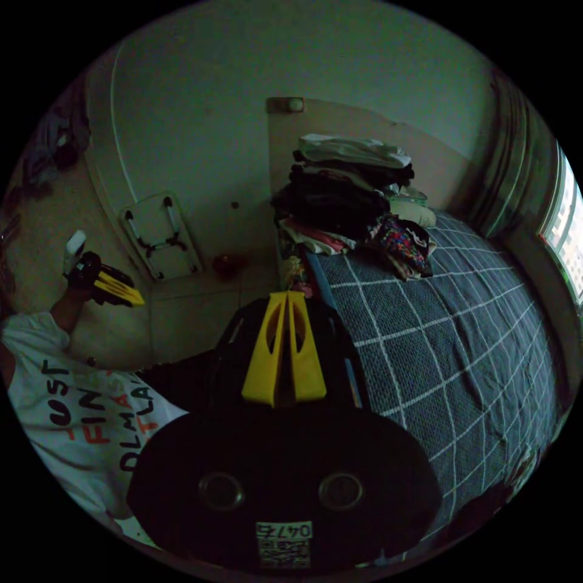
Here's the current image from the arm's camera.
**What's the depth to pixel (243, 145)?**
85.0 centimetres.

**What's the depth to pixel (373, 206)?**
53.8 centimetres.

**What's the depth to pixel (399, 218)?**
77.2 centimetres.

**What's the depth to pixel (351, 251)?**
73.8 centimetres.

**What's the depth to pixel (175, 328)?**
122.1 centimetres.

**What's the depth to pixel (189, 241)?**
127.2 centimetres.

